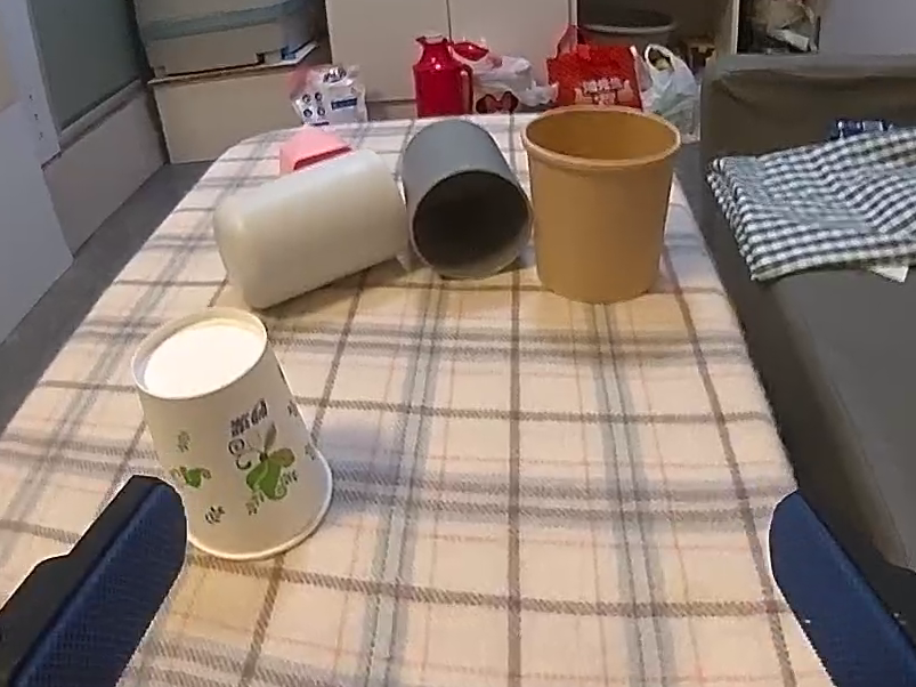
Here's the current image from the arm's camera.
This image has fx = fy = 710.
Would a 6cm slot accommodate the brown cup near (580, 183) widthwise? Return a boolean.
False

From the brown cup near (580, 183), how far is the white cup near (225, 425) in cm? Digits only.
20.8

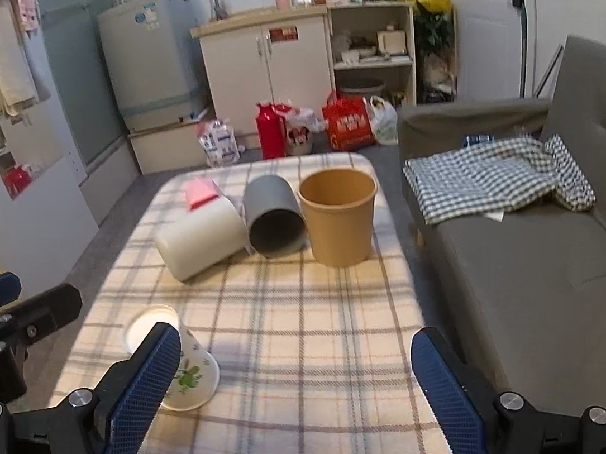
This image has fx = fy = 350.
From the brown cup near (335, 196), how far is the grey cup near (276, 229) in cm? Digits only.
9.2

